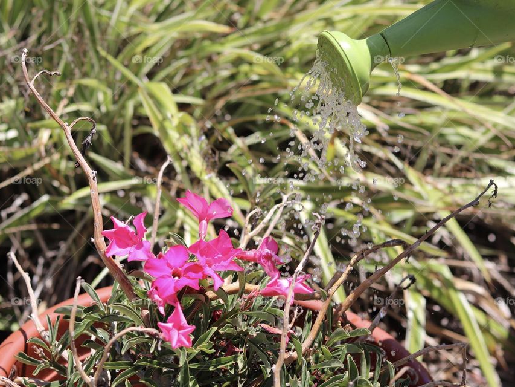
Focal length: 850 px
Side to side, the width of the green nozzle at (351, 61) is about 2 inches.
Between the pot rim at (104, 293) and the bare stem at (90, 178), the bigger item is the pot rim.
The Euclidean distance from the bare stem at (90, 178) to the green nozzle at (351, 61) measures 10 inches.
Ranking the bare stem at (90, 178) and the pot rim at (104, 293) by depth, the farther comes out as the pot rim.
